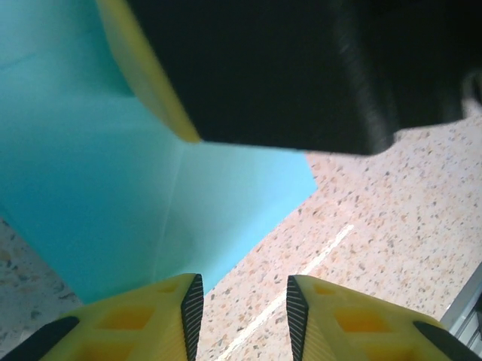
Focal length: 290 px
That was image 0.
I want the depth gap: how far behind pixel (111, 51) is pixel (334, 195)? ~62mm
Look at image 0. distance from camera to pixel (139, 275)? ~98mm
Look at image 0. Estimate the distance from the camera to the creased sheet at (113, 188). ~89mm
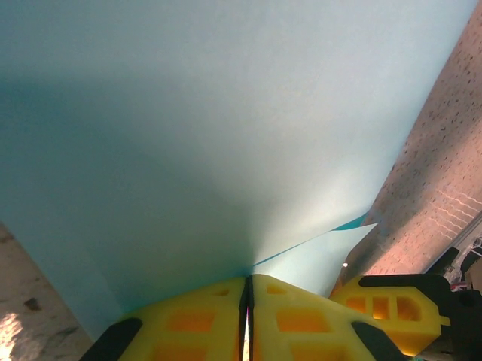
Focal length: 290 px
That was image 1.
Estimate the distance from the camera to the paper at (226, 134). ~57mm
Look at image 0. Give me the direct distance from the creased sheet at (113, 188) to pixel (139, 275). ~31mm
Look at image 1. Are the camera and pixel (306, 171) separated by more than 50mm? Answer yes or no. yes
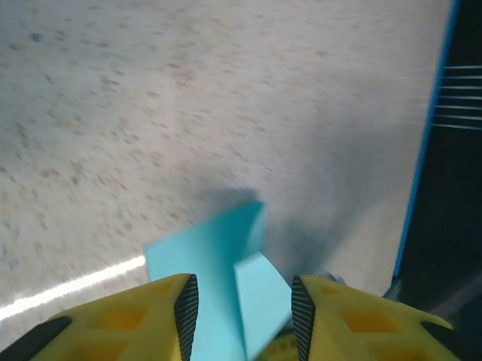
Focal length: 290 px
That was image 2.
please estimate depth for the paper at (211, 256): ~199mm
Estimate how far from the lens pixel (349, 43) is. ~272mm
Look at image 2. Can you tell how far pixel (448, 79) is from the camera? ~578mm
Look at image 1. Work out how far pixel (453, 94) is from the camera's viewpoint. ~128mm
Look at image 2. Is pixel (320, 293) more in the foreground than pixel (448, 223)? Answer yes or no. yes
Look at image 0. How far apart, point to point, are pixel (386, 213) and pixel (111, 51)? ~154mm
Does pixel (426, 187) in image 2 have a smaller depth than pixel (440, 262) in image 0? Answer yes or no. no
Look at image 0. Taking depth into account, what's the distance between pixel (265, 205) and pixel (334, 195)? ~40mm
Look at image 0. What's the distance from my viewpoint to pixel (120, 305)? ~68mm
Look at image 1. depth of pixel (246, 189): ~69mm
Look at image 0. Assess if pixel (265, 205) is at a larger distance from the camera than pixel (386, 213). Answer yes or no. no
